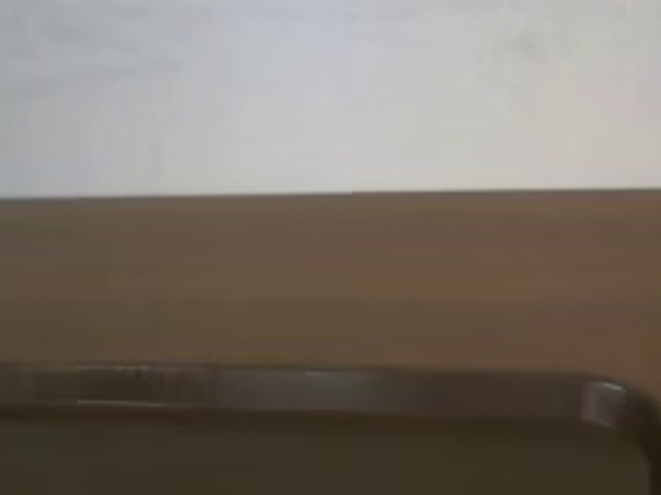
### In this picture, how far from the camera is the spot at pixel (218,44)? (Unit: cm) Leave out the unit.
64.3

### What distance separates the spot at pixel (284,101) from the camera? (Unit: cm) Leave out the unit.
64.8

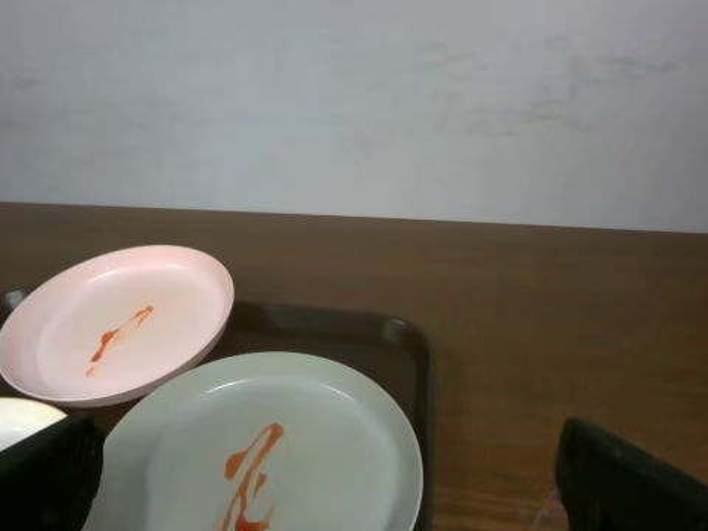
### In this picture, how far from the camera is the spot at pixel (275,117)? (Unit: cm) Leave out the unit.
58.8

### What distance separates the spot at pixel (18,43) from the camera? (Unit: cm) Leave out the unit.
58.7

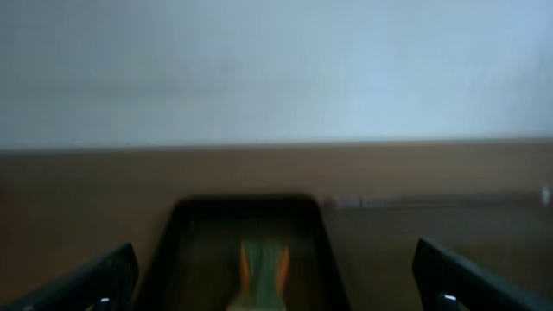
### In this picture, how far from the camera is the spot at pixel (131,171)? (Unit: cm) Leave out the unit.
52.5

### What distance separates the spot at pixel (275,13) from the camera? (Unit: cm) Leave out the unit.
52.9

